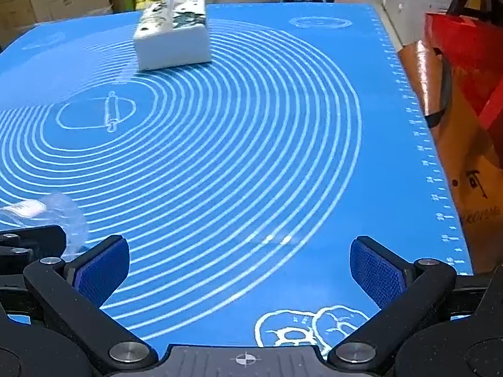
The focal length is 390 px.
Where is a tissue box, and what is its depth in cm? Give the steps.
Pixel: (168, 38)
Opposite edges: (133, 38), (207, 28)
Apparent span = √((207 - 133)² + (38 - 28)²) = 75 px
Actual span ≈ 8.8 cm
Distance from the camera = focal length · actual span / apparent span = 390 · 8.8 / 75 = 45.8 cm
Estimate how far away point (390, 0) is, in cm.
161.8
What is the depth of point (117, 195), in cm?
29.5
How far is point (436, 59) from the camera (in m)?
0.64
